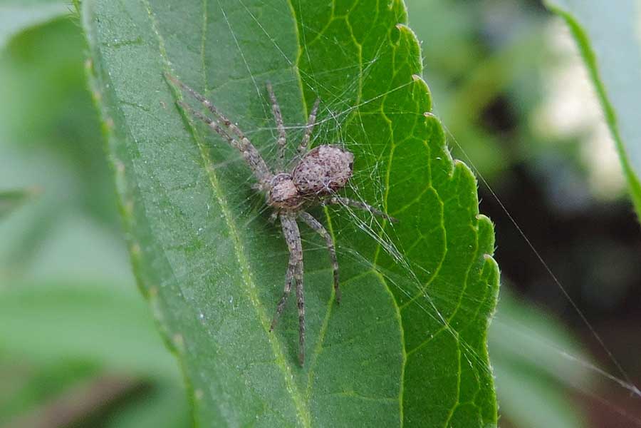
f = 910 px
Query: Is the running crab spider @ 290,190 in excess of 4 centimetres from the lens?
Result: Yes.
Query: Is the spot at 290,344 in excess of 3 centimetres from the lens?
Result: Yes.
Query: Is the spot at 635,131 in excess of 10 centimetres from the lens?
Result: No.
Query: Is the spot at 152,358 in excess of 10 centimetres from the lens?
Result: No.
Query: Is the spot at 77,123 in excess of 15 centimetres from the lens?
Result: No.
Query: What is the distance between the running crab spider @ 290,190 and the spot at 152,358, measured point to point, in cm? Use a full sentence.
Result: The actual distance between the running crab spider @ 290,190 and the spot at 152,358 is close to 1.9 centimetres.
